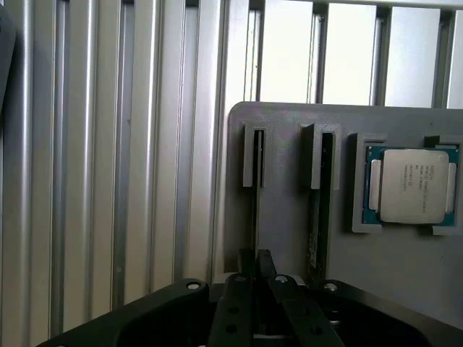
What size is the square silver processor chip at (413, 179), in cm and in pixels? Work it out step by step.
Real size ≈ 4.2 cm
Edges: (411, 224), (416, 149)
Apparent size = √((416 - 411)² + (224 - 149)²) = 75 px
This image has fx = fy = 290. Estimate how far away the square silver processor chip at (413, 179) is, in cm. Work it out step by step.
Depth = focal length · real size / apparent size = 290 · 4.2 / 75 = 16.2 cm
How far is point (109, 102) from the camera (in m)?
0.180
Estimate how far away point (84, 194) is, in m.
0.182
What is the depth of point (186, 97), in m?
0.181
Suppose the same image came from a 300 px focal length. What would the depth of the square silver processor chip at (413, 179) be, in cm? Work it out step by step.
Depth = focal length · real size / apparent size = 300 · 4.2 / 75 = 16.8 cm
